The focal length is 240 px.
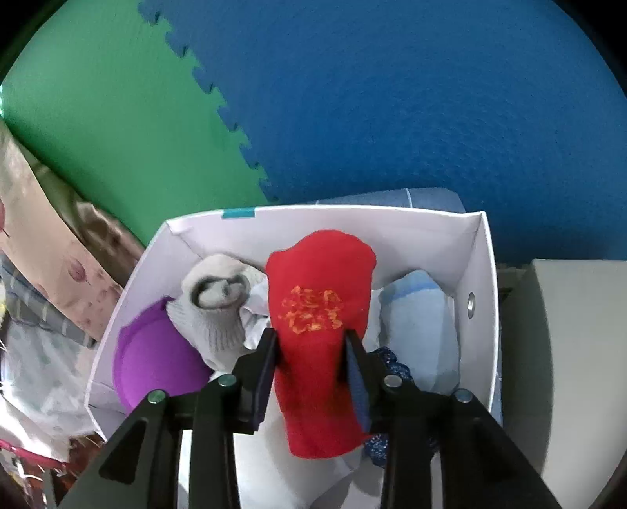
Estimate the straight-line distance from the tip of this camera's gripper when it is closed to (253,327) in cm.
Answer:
5.8

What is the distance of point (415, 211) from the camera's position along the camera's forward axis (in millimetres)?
143

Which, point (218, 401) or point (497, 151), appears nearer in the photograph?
point (218, 401)

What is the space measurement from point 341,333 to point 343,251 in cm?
4.9

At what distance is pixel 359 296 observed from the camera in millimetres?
132

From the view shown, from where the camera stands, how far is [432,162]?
0.294 m

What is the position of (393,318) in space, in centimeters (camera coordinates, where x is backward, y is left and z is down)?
(-17.7, -6.5, 3.7)

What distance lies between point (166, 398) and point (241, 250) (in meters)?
0.192

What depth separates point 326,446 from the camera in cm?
9.2

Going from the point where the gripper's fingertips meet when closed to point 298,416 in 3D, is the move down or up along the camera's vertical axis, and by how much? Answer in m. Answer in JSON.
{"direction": "down", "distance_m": 0.033}

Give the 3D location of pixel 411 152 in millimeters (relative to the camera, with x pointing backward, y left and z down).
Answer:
(-293, -145, -168)

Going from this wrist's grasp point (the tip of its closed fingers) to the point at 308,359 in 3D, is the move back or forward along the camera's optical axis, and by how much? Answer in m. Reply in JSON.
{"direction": "back", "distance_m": 0.025}

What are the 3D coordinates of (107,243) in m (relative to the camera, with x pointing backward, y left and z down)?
(-0.571, 0.654, -0.086)

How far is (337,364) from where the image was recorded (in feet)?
0.348

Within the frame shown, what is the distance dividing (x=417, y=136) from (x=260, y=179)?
27.0cm

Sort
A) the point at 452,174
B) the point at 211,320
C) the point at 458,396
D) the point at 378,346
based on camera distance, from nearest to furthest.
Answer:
the point at 458,396 < the point at 211,320 < the point at 378,346 < the point at 452,174

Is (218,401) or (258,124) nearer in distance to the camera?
(218,401)

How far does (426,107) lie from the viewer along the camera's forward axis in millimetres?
225

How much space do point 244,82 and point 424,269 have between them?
12.38 inches

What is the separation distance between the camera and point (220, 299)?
0.149 metres

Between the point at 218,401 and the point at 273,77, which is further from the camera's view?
the point at 273,77

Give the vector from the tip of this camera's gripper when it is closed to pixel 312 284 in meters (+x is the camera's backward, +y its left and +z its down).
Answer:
(0.004, 0.000, -0.029)

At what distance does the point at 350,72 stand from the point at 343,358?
29.6 cm

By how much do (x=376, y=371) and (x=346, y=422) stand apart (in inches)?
1.47

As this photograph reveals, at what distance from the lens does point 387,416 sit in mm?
66

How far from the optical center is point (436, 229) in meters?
0.146

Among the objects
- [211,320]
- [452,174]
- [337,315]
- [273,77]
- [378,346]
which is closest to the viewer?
[337,315]
